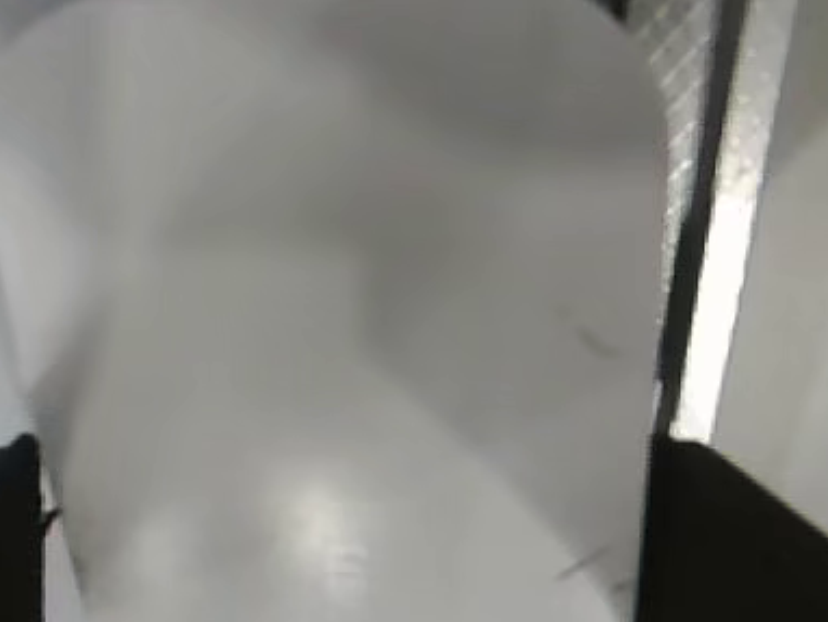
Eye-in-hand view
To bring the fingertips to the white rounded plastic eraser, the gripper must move 0.1 cm to the right, 2.2 cm up and 0.4 cm back.
